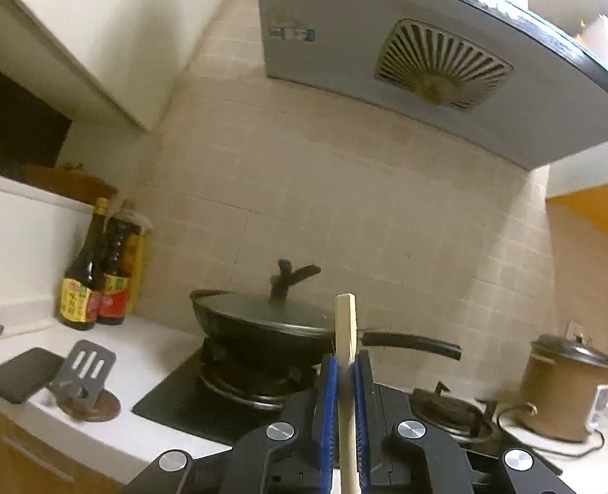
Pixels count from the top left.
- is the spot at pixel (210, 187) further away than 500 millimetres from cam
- yes
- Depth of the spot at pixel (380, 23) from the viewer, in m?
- 0.623 metres
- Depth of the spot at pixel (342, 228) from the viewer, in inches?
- 35.9 inches
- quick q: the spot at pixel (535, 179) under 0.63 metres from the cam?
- no
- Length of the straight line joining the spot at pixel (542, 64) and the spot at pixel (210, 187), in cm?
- 85.7 centimetres
